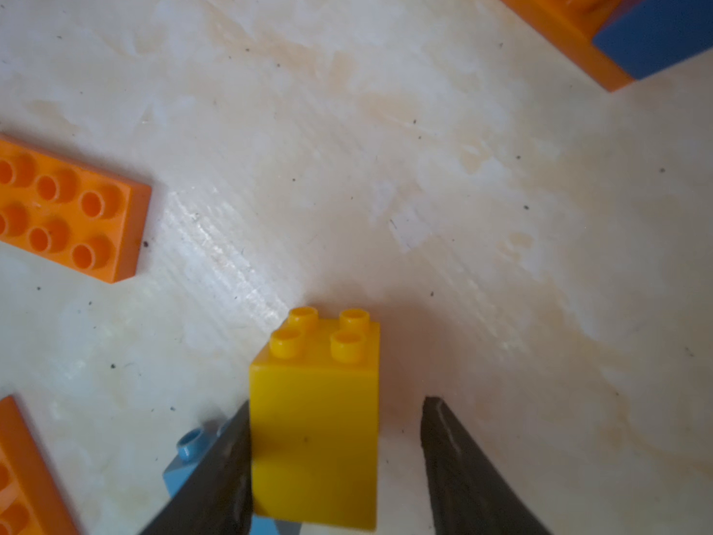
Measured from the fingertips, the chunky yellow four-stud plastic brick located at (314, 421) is 0.8 in away.
